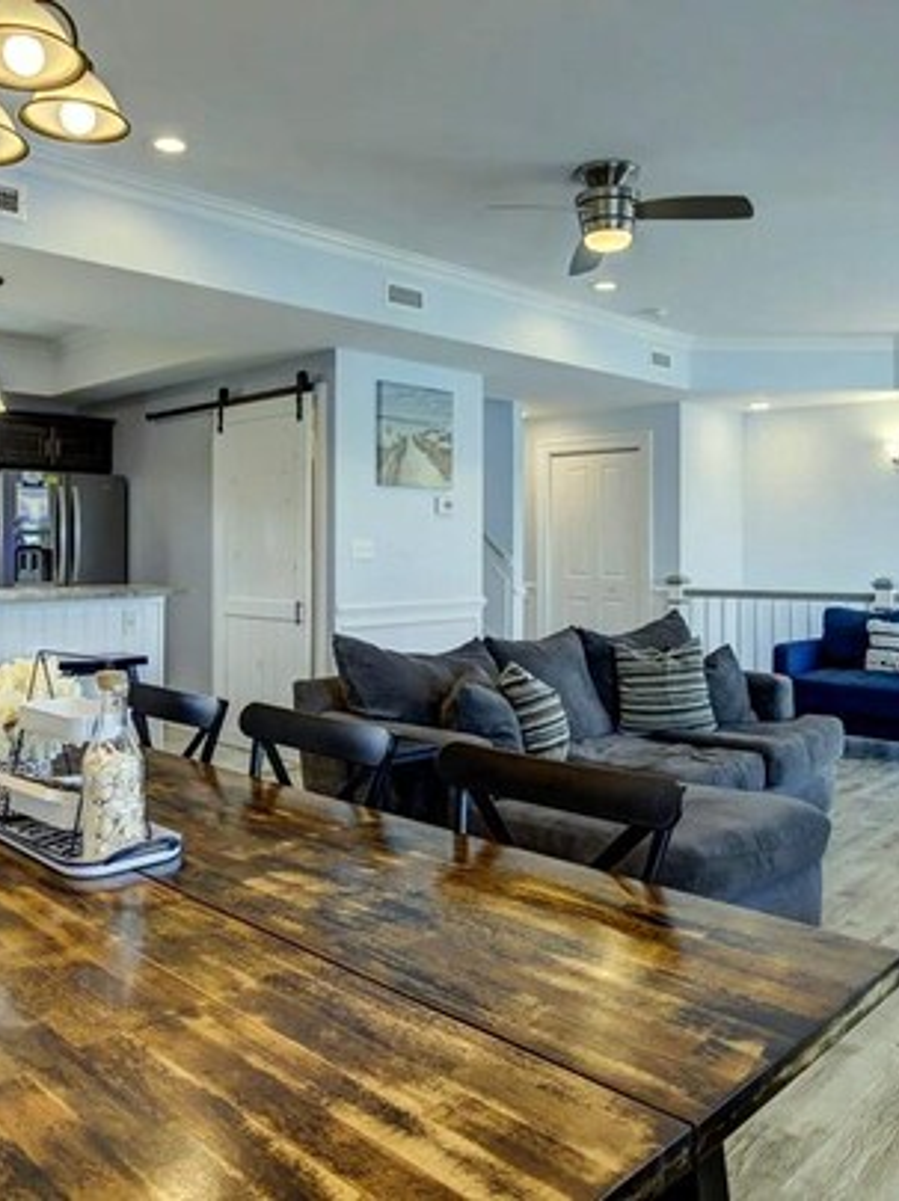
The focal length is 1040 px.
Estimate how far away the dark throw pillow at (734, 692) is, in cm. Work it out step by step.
Endpoints: (720, 646), (737, 727)
True size ≈ 38.8 cm
Apparent size = √((737 - 720)² + (727 - 646)²) = 83 px
Distance from the camera = focal length × true size / apparent size = 1040 × 38.8 / 83 = 486.2 cm
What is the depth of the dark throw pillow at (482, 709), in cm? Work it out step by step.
Endpoints: (442, 705), (521, 732)
True size ≈ 29.1 cm
Apparent size = √((521 - 442)² + (732 - 705)²) = 83 px
Distance from the camera = focal length × true size / apparent size = 1040 × 29.1 / 83 = 364.6 cm
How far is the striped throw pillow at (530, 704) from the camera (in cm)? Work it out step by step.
Endpoints: (513, 661), (553, 759)
True size ≈ 39.1 cm
Apparent size = √((553 - 513)² + (759 - 661)²) = 106 px
Distance from the camera = focal length × true size / apparent size = 1040 × 39.1 / 106 = 383.6 cm
